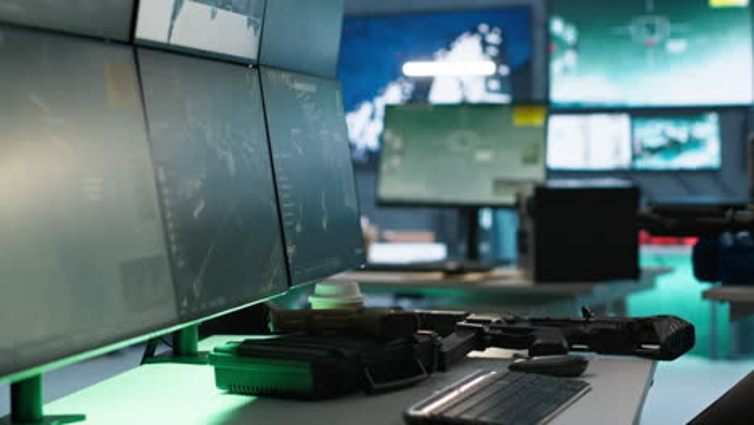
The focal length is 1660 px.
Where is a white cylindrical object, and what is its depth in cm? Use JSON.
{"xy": [337, 295], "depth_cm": 269.4}
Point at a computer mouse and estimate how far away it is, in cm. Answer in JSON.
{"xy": [551, 366], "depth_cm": 244.6}
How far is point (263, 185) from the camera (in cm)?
253.4
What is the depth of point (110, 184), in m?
2.120
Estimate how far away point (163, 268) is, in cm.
220.6
